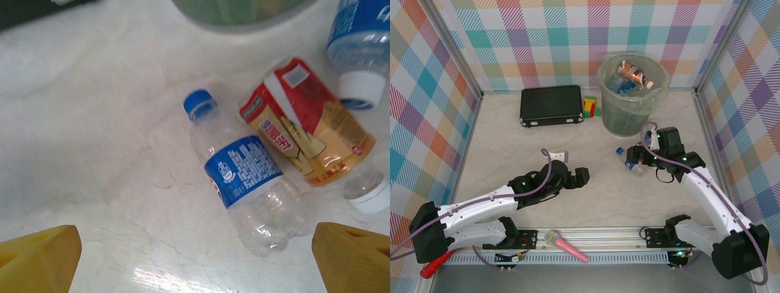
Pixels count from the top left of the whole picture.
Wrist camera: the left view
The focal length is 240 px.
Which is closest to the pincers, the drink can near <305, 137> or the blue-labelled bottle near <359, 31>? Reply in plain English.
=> Should be the drink can.
